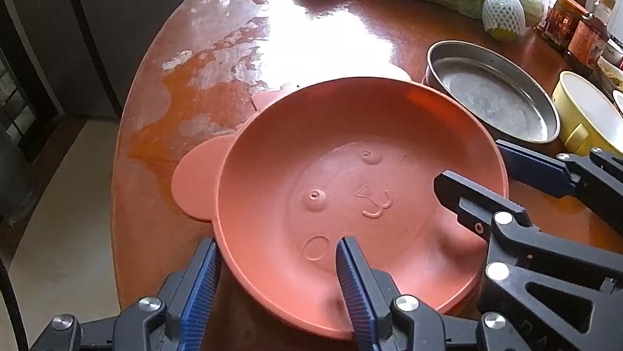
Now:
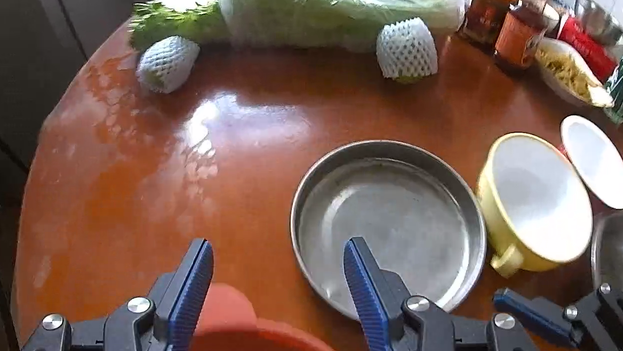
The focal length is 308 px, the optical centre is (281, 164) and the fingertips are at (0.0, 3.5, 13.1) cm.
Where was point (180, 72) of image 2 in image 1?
out of view
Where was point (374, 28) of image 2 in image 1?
out of view
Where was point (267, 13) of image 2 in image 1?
out of view
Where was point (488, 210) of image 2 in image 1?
[560, 105]
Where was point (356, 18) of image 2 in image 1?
out of view
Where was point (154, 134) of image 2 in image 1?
[304, 11]
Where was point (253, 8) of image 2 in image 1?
out of view
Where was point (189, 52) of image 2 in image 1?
out of view
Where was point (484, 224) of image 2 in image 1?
[558, 114]
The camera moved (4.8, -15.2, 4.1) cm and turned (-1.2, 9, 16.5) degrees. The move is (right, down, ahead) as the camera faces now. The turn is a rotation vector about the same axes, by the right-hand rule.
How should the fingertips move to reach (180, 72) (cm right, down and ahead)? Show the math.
Match in image 1: out of view, so can't triangulate
Depth by eye ≈ 29.0 cm
Right of the camera ≈ -10.3 cm
Down from the camera ≈ -9.4 cm
From the fingertips = (right, down, depth) - fingertips = (-10.3, -9.4, 29.0) - (0.0, 3.5, 13.1) = (-10.3, -12.9, 15.9) cm
Would the fingertips close on that exact spot? no
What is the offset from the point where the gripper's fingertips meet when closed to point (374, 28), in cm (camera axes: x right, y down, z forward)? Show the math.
Match in image 1: out of view, so can't triangulate
Depth by eye ≈ 28.8 cm
Right of the camera ≈ 9.7 cm
Down from the camera ≈ -14.2 cm
From the fingertips = (right, down, depth) - fingertips = (9.7, -14.2, 28.8) - (0.0, 3.5, 13.1) = (9.7, -17.7, 15.7) cm
Would the fingertips close on that exact spot? no
